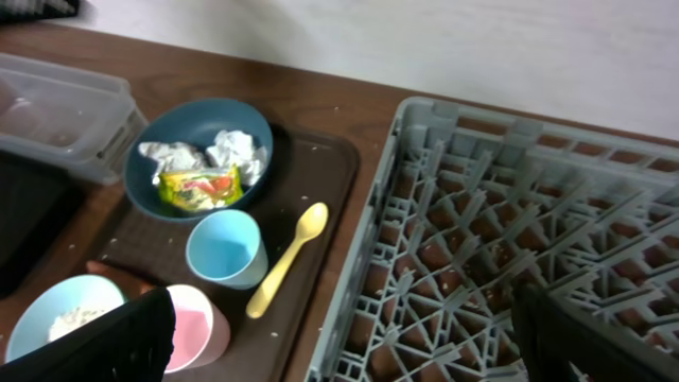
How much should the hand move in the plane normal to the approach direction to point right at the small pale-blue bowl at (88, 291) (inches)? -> 11.1 inches to the left and 7.6 inches down.
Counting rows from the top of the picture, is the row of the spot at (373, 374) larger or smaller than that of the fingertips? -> Larger.
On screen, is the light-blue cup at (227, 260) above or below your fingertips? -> Above.
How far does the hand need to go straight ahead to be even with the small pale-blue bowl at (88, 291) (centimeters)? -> 22.8 centimeters.
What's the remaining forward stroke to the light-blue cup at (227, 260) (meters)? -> 0.257 meters.
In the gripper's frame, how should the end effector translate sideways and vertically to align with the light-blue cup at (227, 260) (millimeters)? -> 128 millimeters to the left and 171 millimeters down.
